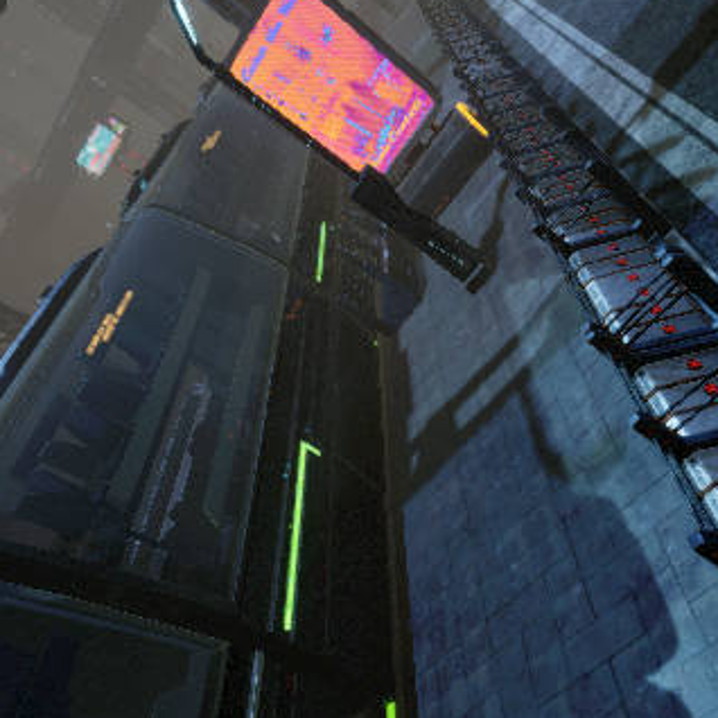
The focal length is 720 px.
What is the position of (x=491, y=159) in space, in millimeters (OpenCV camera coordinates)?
(2659, -3817, 14645)

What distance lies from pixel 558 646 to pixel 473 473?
10.1ft

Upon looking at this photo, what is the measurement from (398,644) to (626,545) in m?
4.85

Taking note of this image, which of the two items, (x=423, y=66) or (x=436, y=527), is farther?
(x=423, y=66)

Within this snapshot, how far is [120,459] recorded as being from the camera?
8573 mm

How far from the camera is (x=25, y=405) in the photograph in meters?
41.9

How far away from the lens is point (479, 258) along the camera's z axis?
11644 mm

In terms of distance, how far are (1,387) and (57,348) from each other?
62.9 ft

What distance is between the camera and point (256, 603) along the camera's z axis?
7324 mm

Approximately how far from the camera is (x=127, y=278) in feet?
45.3

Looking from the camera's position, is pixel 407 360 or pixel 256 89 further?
pixel 256 89

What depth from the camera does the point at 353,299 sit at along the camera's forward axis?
49.7ft

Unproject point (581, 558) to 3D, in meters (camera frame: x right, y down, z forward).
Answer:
(2.09, 1.88, 6.41)

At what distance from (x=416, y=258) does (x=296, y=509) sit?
25.7ft

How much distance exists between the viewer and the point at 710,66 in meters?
9.32

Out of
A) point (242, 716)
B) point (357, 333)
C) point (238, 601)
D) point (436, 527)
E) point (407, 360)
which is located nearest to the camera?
point (242, 716)

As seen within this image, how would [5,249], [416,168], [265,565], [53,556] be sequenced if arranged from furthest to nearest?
[5,249] → [416,168] → [265,565] → [53,556]

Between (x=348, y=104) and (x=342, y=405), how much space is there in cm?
1137

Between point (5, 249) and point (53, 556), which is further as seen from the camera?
point (5, 249)

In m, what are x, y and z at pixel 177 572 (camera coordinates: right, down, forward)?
(-2.59, 3.13, 10.40)

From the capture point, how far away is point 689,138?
8.80 m

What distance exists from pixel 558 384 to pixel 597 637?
3.33m

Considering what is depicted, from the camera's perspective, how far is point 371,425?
11.9 m
